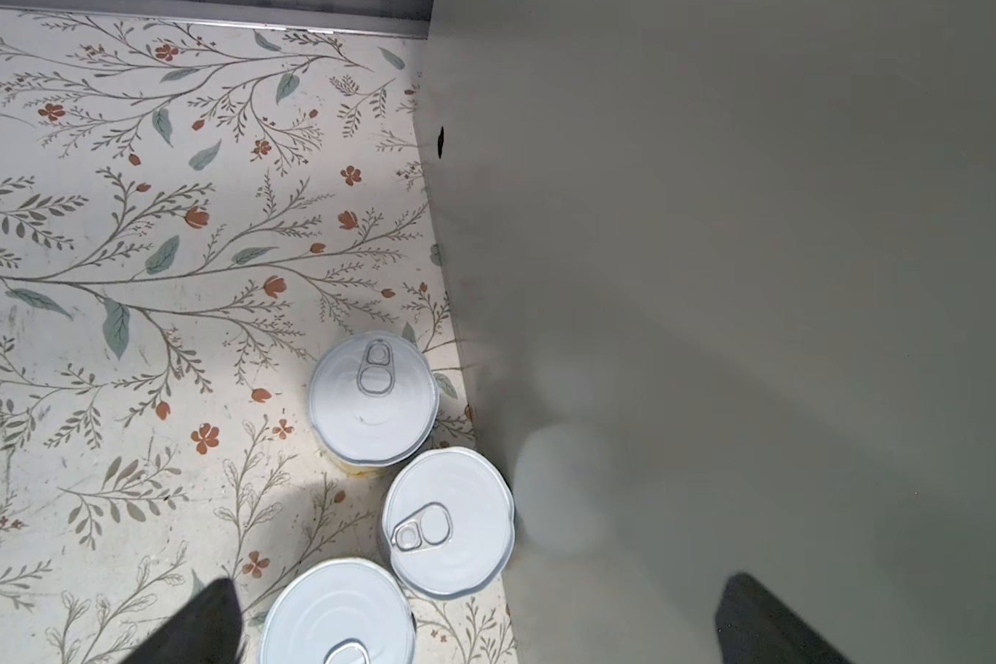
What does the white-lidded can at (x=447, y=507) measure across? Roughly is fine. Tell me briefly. Maybe 3 inches.
